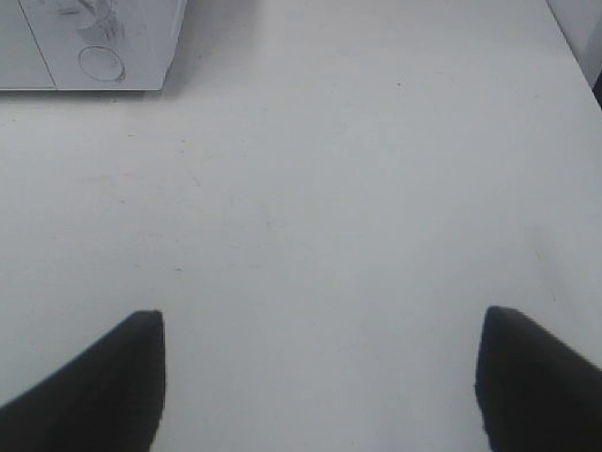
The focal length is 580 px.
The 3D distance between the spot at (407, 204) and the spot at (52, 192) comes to 11.1 inches.
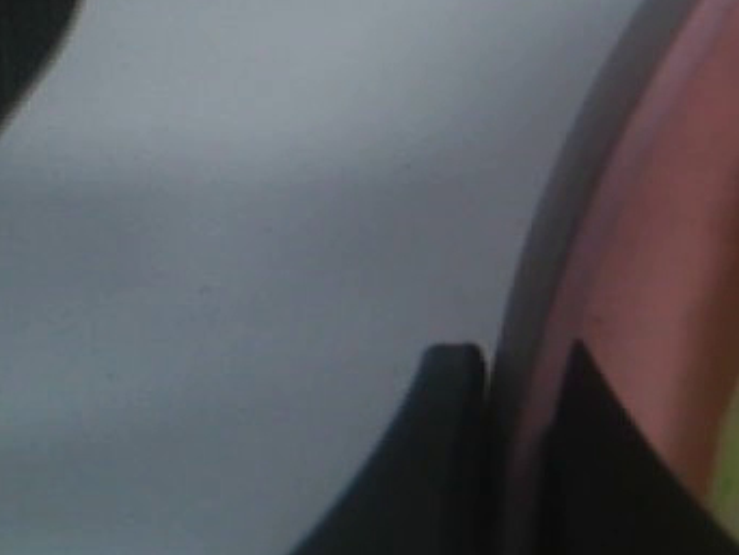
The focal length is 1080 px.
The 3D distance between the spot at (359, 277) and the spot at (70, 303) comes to 2.6 inches.
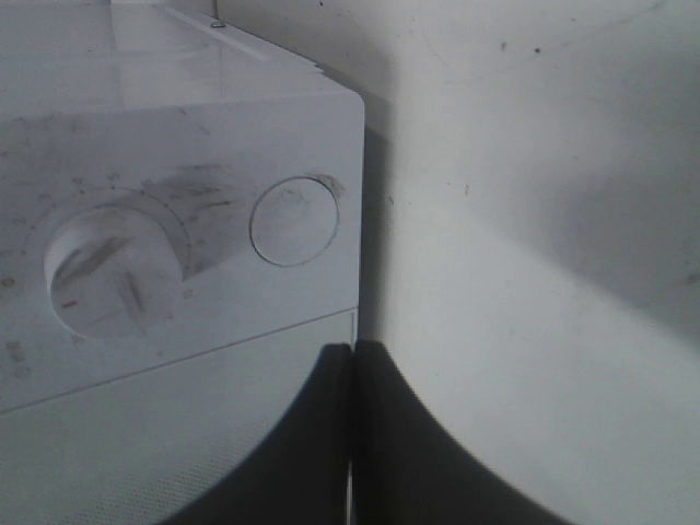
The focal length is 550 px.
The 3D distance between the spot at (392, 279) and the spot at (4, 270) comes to 5.6 inches.
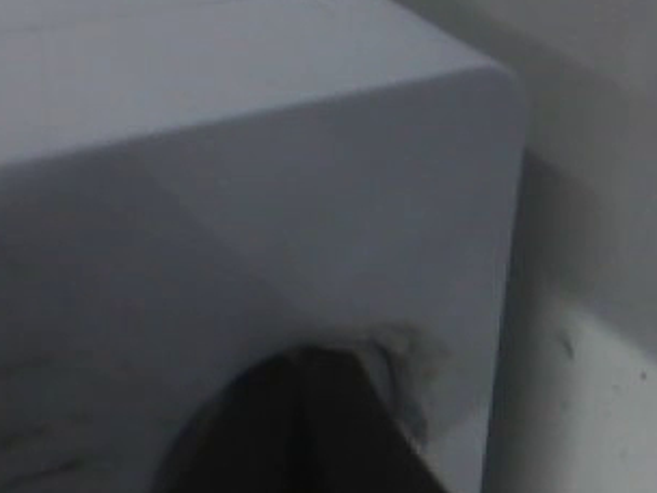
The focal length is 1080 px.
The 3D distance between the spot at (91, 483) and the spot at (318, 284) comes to 1.2 inches.
